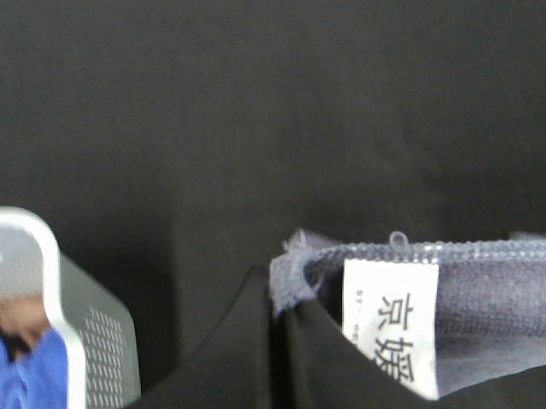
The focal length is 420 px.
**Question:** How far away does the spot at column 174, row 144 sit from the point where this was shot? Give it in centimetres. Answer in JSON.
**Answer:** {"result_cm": 54}

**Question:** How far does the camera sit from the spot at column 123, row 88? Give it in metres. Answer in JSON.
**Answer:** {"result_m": 0.59}

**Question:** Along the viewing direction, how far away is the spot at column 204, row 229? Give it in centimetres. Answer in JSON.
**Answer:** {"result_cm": 48}

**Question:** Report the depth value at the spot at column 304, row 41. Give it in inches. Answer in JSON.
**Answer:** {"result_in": 24}

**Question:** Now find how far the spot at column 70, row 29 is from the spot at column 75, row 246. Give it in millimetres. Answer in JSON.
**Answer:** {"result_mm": 371}

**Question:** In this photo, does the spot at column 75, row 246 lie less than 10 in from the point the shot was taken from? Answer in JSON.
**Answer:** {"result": false}

